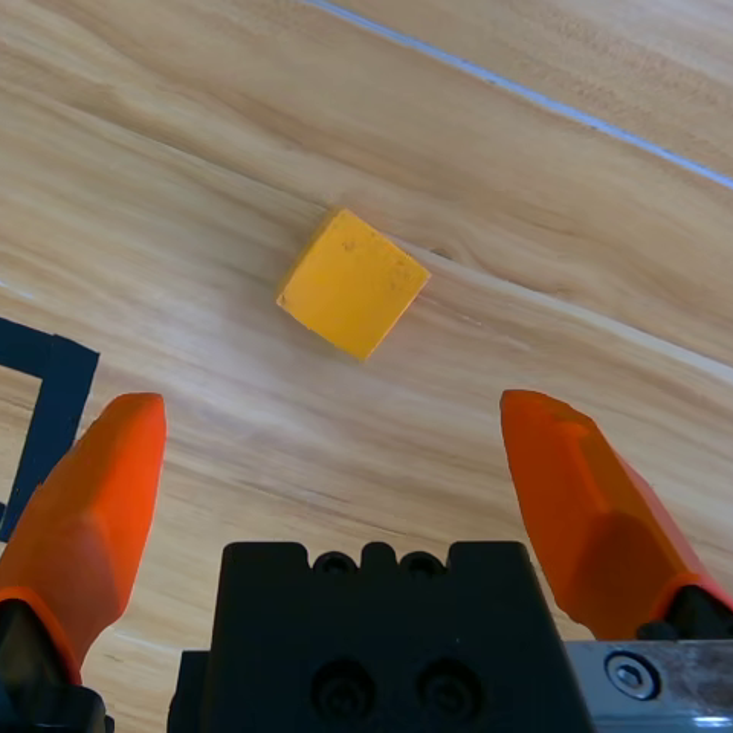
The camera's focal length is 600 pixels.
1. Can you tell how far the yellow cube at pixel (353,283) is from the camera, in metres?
Approx. 0.204 metres
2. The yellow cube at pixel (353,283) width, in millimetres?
Approx. 40 millimetres
